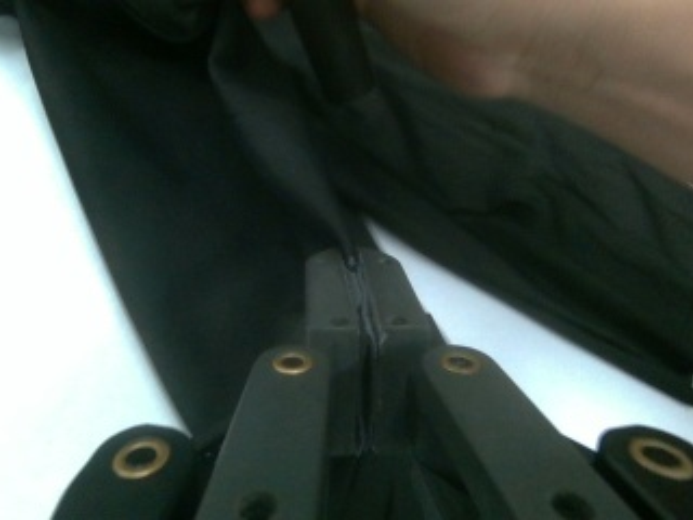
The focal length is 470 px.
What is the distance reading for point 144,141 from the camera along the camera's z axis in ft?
0.56

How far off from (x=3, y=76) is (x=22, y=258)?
80 mm

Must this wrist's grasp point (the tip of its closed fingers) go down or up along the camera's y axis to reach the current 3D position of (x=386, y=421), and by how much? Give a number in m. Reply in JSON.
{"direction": "down", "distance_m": 0.020}

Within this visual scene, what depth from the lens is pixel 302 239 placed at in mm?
171

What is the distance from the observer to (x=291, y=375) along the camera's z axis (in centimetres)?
6.8

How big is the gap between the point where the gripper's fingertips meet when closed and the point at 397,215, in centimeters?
9.2

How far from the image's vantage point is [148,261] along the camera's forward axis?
0.463 ft

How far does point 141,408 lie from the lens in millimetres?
114

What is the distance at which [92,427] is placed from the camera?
12.3 centimetres

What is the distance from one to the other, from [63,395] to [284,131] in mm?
118

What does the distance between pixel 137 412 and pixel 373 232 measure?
0.12 metres

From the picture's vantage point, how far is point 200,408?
11.6cm

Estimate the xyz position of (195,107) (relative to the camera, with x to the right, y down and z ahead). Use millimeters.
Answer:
(-62, -63, 189)

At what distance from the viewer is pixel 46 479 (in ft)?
0.37

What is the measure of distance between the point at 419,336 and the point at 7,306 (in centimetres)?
12.5

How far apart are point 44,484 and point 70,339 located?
0.131 feet

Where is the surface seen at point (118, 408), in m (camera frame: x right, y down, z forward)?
(-0.060, 0.039, 0.117)

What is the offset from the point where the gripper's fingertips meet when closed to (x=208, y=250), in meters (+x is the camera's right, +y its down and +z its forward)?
(-0.046, -0.011, 0.043)

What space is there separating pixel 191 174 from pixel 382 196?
0.08 metres

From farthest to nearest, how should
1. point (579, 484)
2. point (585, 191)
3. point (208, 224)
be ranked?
point (585, 191) > point (208, 224) > point (579, 484)

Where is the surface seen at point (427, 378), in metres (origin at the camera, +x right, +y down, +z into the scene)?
(0.012, 0.017, 0.069)

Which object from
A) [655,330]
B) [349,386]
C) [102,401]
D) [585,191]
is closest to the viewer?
[349,386]

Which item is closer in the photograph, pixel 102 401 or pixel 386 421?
pixel 386 421

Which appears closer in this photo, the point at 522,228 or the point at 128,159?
the point at 128,159

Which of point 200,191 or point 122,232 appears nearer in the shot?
point 122,232

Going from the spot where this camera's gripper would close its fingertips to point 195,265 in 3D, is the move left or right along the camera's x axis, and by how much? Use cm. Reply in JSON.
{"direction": "left", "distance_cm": 4.8}

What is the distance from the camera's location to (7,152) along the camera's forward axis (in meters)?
0.16
